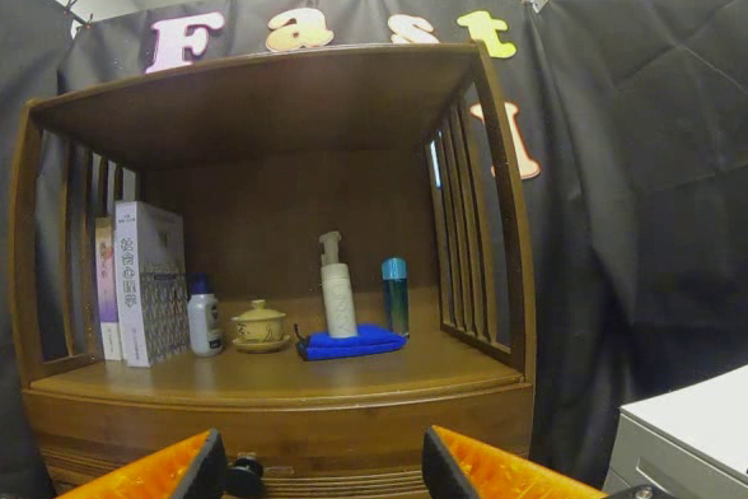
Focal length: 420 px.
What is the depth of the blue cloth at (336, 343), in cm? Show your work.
Real size ≈ 13.3 cm
Endpoints: (298, 349), (398, 334)
Size in the image = √((398 − 298)² + (349 − 334)²) = 101 px
Distance = focal length × real size ÷ size in the image = 420 × 13.3 ÷ 101 = 55.3 cm
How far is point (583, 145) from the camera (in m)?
1.033
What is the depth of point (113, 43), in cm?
123.9
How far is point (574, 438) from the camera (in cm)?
101.8
